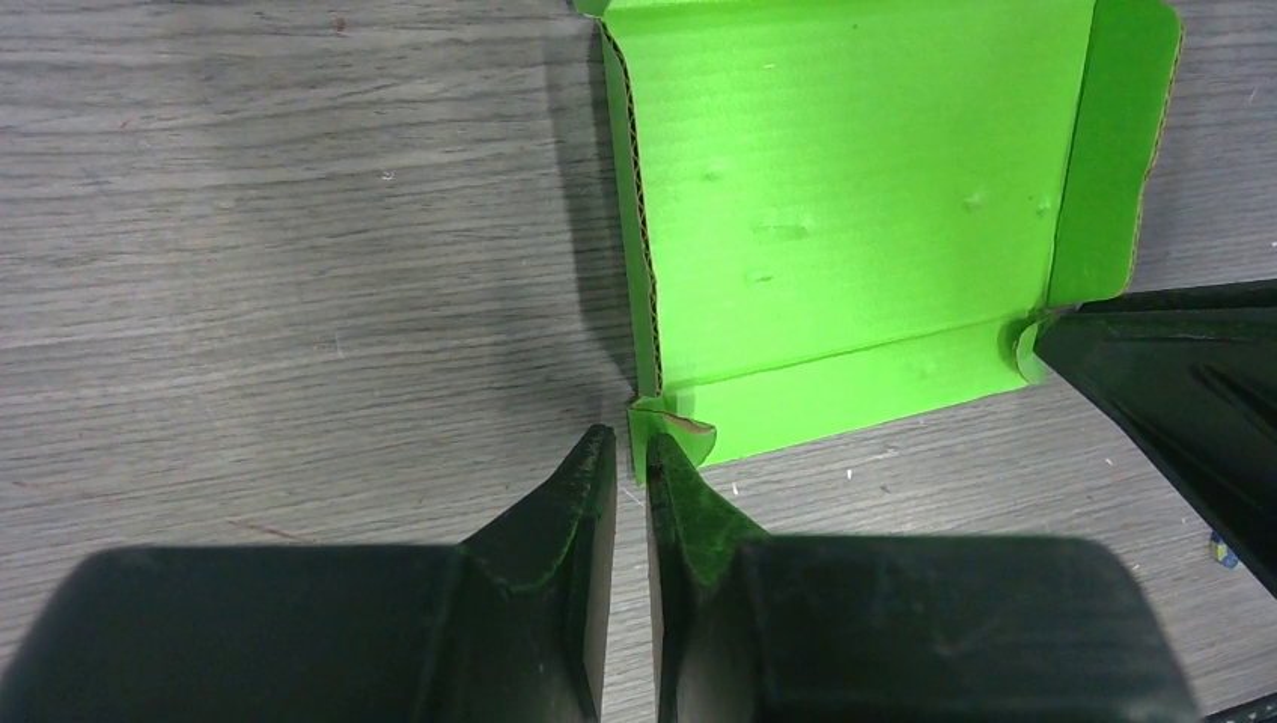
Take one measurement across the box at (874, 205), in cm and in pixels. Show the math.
Physical size: about 11.7 cm
Edges: (624, 237), (1146, 172)
Size in pixels = sqrt((1146 - 624)^2 + (237 - 172)^2) = 526 px
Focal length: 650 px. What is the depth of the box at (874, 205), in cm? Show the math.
Depth = focal length * physical size / size in pixels = 650 * 11.7 / 526 = 14.5 cm
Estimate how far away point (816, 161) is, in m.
0.140
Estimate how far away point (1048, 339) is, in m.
0.169
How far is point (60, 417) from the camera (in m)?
0.121
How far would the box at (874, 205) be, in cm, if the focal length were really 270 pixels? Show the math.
Depth = focal length * physical size / size in pixels = 270 * 11.7 / 526 = 6.0 cm
